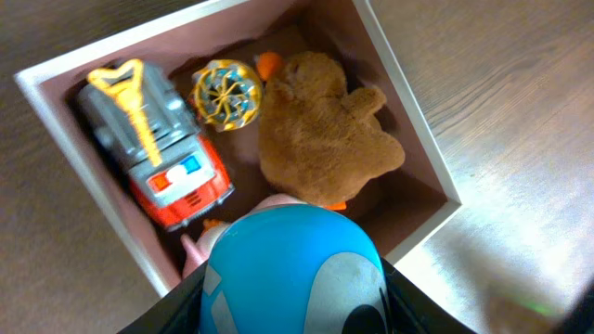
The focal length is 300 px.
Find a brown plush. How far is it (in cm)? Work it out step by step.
Pixel: (329, 149)
Endpoints: (297, 54), (345, 200)
Apparent size = √((345 − 297)² + (200 − 54)²) = 154 px
Real size ≈ 11.0 cm
Distance = focal length × real size / apparent size = 300 × 11.0 / 154 = 21.4 cm
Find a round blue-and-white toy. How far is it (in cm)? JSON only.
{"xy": [293, 276], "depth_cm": 6.9}
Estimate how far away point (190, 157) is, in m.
0.180
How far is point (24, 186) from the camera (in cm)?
20.6
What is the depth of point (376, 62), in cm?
21.5
